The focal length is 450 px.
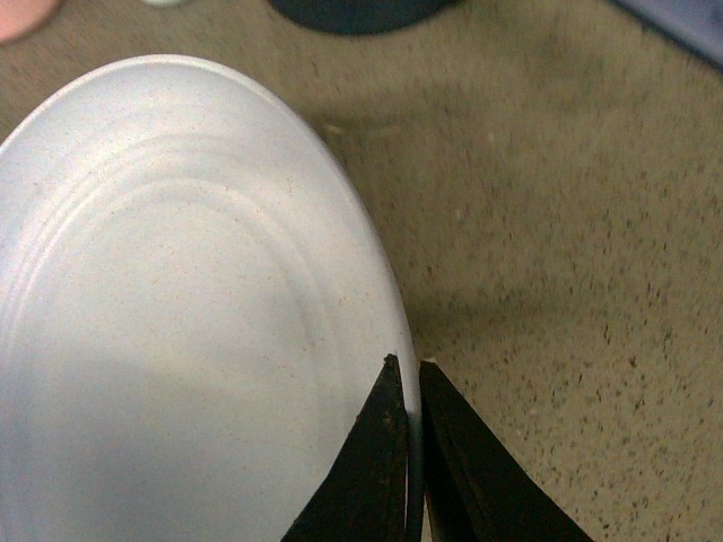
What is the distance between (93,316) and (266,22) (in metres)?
0.241

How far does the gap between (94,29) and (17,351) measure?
0.262m

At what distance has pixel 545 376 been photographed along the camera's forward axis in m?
0.203

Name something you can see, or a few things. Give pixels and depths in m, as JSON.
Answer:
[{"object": "light blue plate", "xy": [170, 328], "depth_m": 0.135}]

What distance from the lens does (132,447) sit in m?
0.146

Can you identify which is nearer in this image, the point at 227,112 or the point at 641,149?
the point at 227,112

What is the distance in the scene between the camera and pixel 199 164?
0.458 feet

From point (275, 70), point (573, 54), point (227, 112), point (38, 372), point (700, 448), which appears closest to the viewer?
point (227, 112)

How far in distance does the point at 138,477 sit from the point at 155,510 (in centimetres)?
1.2

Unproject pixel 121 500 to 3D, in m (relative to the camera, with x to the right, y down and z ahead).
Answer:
(-0.079, 0.073, 0.146)

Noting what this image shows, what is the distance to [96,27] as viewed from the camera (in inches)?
12.44

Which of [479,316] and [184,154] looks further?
[479,316]

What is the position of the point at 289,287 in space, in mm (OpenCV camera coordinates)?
(-19, 3, 121)

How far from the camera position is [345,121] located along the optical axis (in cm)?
26.2

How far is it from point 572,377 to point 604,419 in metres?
0.021

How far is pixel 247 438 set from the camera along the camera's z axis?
127 mm

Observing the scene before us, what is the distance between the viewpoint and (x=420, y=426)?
8.2cm

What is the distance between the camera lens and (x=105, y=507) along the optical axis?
149mm
